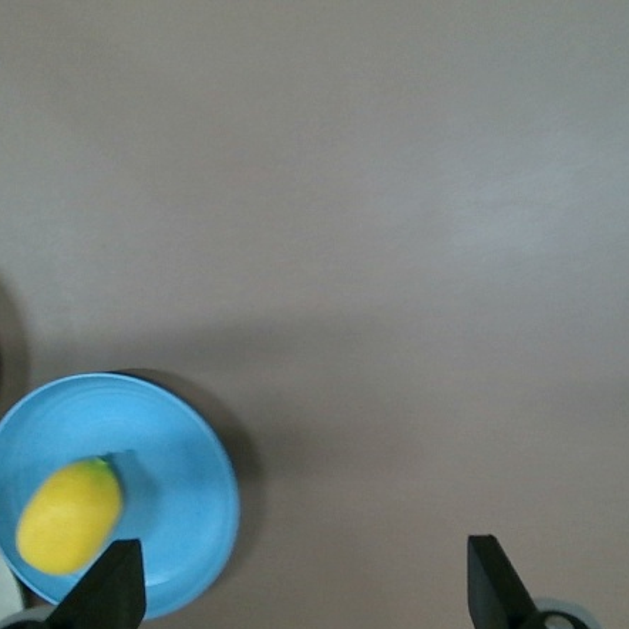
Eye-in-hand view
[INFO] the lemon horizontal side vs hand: Left.
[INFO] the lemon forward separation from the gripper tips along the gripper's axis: 0.21 meters.
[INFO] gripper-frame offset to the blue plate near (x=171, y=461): 0.12 meters left, 0.06 meters down and 0.26 meters forward.
